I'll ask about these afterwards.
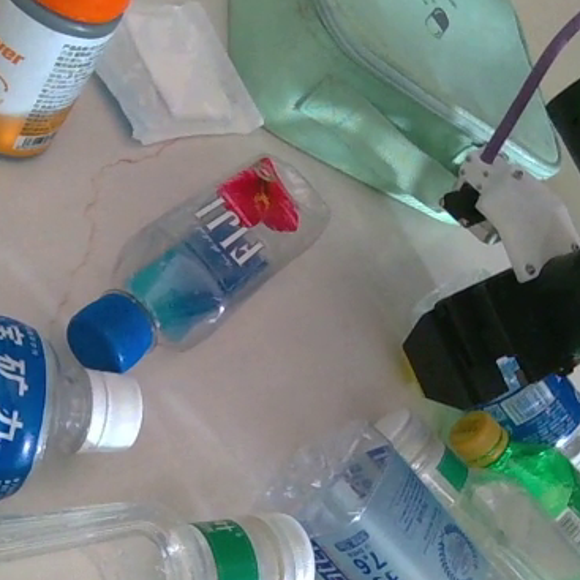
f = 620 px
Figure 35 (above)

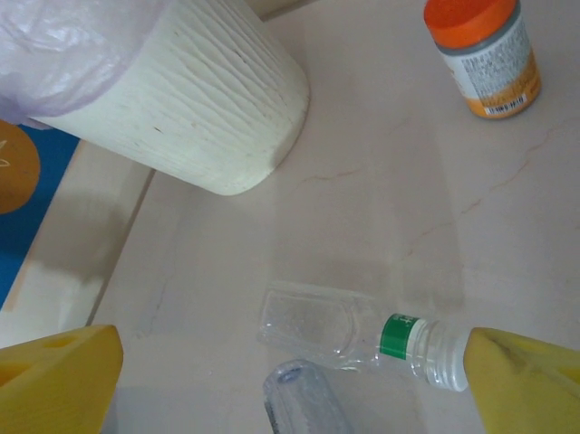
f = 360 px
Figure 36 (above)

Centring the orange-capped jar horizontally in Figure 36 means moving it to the left.
